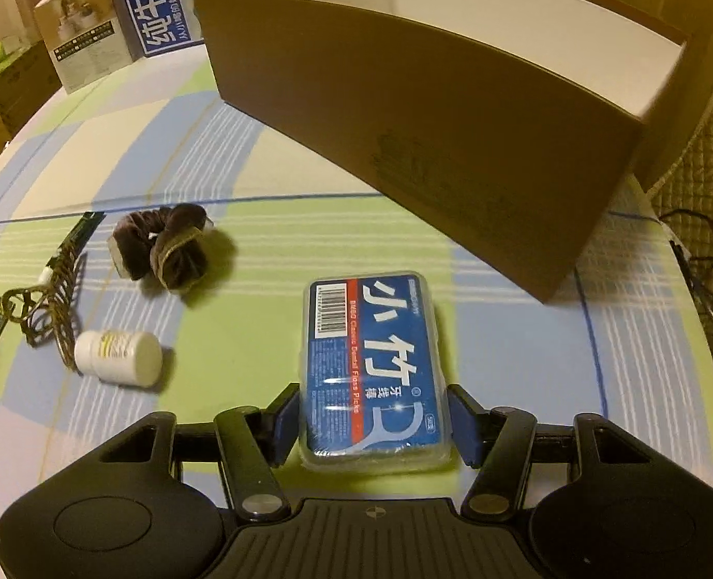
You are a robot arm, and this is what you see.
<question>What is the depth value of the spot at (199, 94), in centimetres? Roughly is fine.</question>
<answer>36 cm</answer>
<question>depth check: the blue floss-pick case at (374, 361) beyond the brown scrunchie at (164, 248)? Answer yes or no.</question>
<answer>No</answer>
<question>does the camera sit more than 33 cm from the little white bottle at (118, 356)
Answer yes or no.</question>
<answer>No</answer>
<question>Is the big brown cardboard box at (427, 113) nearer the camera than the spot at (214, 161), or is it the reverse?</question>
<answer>The big brown cardboard box at (427, 113)</answer>
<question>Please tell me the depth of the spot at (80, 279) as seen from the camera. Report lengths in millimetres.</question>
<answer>234 mm</answer>
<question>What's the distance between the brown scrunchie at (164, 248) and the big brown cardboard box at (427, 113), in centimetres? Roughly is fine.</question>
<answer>15 cm</answer>
